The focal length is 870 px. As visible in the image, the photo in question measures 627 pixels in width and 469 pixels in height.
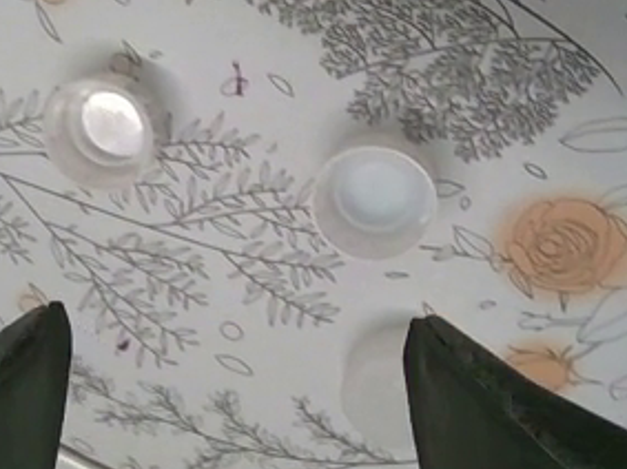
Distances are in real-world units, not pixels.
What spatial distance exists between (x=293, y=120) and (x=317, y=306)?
0.05 m

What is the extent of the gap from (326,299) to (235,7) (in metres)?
0.08

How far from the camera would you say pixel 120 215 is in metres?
0.24

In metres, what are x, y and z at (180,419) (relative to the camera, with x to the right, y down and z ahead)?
(-0.041, 0.057, 0.269)

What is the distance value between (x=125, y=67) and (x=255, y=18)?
0.124ft

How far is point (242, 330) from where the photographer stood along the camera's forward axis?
9.92 inches

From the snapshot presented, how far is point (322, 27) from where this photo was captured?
21.3cm

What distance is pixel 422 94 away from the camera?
0.709ft

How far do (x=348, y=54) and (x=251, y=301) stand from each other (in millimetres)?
76

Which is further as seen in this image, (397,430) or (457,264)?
(397,430)

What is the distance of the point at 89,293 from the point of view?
25.5cm

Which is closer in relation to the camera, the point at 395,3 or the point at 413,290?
the point at 395,3

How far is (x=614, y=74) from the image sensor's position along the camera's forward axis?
207mm

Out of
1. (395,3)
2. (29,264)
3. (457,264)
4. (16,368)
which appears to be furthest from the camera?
(29,264)

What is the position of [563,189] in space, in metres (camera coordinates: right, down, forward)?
(0.062, -0.011, 0.221)

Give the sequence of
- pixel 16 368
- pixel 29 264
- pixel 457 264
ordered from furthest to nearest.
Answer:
pixel 29 264, pixel 457 264, pixel 16 368

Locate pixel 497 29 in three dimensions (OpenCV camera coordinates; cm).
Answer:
(4.3, -4.8, 20.7)

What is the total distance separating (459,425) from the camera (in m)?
0.11

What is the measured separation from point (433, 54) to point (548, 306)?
74 millimetres

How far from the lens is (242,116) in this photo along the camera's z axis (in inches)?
8.87

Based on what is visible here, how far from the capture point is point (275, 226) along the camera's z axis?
0.777ft

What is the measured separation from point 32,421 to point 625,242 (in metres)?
0.16
